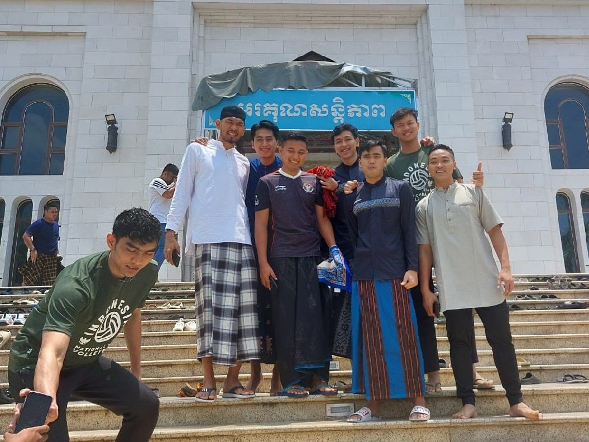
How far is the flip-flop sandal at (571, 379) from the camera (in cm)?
405.1
